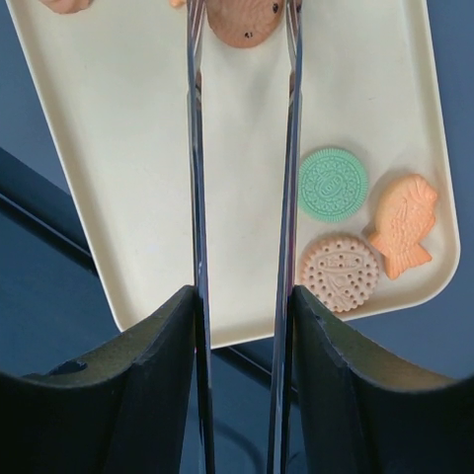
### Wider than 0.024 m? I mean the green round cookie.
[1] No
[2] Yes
[2] Yes

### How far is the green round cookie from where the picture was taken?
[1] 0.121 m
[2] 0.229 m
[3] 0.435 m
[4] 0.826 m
[2] 0.229 m

